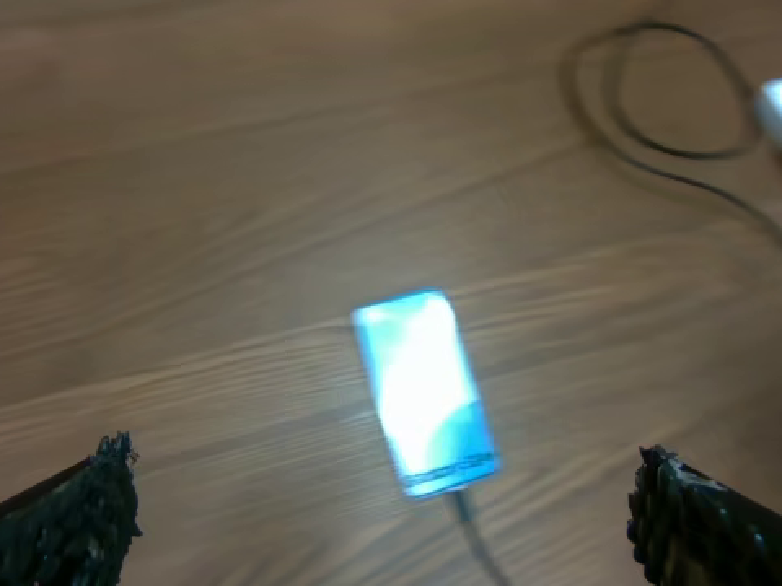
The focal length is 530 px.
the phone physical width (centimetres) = 8
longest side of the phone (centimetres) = 16
